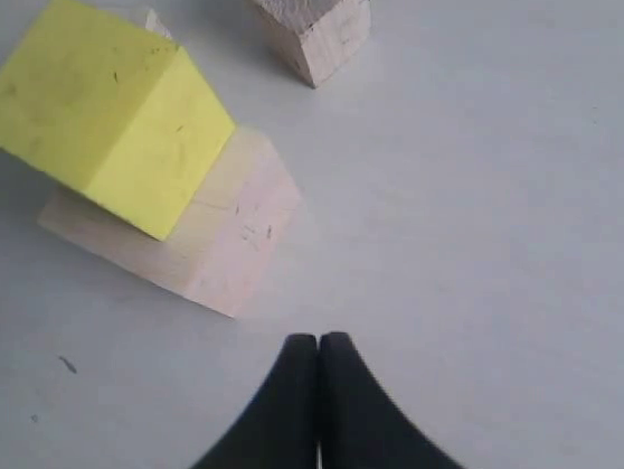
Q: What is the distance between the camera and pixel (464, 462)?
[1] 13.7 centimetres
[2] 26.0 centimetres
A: [2] 26.0 centimetres
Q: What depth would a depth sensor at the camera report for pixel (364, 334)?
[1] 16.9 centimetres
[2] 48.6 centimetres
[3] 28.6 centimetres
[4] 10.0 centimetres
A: [3] 28.6 centimetres
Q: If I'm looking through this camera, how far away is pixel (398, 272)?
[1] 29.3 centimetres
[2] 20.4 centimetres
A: [1] 29.3 centimetres
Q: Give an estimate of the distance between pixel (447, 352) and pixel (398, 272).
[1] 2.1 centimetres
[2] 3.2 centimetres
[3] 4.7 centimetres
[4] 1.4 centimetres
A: [3] 4.7 centimetres
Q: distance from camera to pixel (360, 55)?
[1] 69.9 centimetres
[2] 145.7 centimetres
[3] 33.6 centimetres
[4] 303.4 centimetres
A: [3] 33.6 centimetres
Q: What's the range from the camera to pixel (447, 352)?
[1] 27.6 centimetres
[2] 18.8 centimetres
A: [1] 27.6 centimetres
